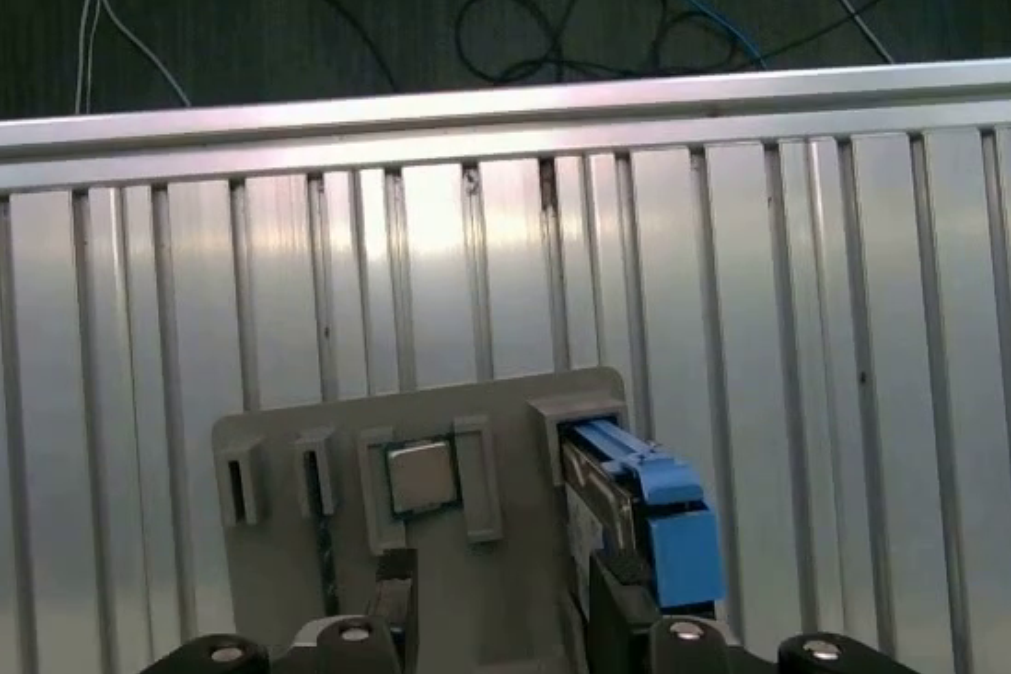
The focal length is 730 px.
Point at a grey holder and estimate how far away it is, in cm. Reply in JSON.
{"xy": [290, 586], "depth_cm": 36.0}
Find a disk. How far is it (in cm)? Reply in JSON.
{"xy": [649, 520], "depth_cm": 21.6}
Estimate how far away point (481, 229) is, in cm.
38.1
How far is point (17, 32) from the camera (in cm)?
120.9
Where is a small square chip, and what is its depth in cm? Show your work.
Position in the image: (418, 476)
Edge pixels: (416, 445), (426, 511)
Size in the image = sqrt((426 - 416)^2 + (511 - 445)^2) = 67 px
True size ≈ 3.2 cm
Depth = focal length * true size / size in the image = 730 * 3.2 / 67 = 34.9 cm
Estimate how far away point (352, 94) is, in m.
1.217
